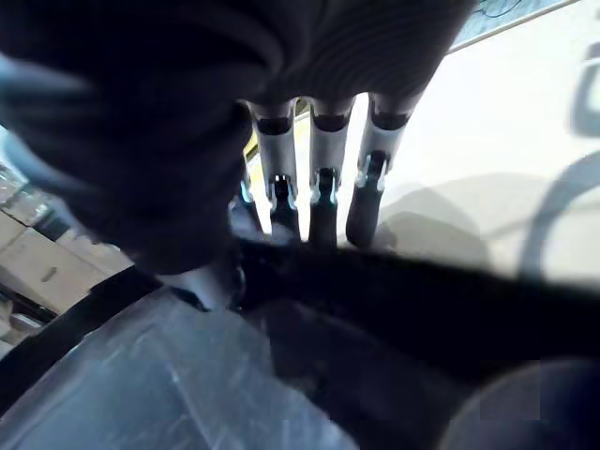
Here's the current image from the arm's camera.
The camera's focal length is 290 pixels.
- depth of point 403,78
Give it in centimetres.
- 6.3 centimetres
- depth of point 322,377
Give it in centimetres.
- 7.7 centimetres
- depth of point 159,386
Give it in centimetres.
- 9.6 centimetres
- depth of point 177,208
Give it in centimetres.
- 6.3 centimetres
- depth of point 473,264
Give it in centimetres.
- 7.7 centimetres
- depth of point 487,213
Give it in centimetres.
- 8.4 centimetres
